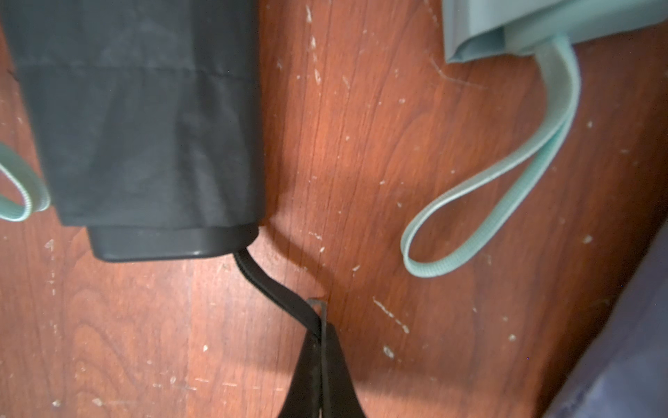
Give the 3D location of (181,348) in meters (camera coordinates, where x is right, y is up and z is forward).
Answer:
(-0.066, -0.060, 0.107)

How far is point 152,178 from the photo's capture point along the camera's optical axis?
6.4 centimetres

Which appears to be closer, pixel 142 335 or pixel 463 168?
pixel 463 168

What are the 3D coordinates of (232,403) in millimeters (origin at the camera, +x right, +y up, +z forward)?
(-44, -85, 109)

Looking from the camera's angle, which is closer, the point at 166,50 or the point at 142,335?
the point at 166,50

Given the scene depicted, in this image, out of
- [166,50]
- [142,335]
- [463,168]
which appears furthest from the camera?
[142,335]

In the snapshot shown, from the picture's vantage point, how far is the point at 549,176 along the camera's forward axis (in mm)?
80

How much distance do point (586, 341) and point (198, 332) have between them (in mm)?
154

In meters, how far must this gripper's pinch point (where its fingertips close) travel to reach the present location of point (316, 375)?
0.02

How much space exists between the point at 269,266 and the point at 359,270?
0.04 m

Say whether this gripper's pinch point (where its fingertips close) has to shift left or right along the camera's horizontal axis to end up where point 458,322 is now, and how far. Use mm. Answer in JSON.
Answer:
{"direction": "right", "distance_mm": 50}

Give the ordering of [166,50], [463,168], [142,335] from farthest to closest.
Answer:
1. [142,335]
2. [463,168]
3. [166,50]

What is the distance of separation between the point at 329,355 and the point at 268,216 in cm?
5.0

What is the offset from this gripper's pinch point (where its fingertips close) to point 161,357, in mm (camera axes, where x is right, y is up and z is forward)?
(-78, -15, 14)

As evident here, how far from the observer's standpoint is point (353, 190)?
3.39 inches

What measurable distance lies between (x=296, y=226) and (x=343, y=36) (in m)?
0.06

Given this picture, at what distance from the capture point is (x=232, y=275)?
9.8 cm

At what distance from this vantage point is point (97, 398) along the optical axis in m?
0.12

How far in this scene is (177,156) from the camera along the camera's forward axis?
6.4 centimetres

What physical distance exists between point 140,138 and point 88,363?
0.406 ft

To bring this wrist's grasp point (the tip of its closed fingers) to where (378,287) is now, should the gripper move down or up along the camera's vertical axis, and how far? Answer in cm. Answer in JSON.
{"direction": "up", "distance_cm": 2.2}

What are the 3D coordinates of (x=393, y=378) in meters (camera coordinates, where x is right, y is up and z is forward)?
(0.028, -0.066, 0.096)

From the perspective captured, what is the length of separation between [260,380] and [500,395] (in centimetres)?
9.9

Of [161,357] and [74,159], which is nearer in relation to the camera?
[74,159]

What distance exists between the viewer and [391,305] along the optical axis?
0.09 metres

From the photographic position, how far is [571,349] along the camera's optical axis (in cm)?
8.6

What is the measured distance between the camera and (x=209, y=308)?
0.333 feet
